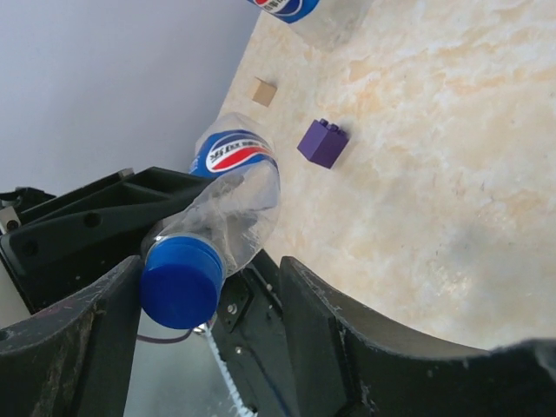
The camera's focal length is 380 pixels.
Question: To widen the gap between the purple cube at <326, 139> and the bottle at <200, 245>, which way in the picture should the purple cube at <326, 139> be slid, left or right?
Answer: right

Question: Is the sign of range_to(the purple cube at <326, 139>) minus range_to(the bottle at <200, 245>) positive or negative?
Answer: positive

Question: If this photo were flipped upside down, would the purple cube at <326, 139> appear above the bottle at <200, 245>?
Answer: no

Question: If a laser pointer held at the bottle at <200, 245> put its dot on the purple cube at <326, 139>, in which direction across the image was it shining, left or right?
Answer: right

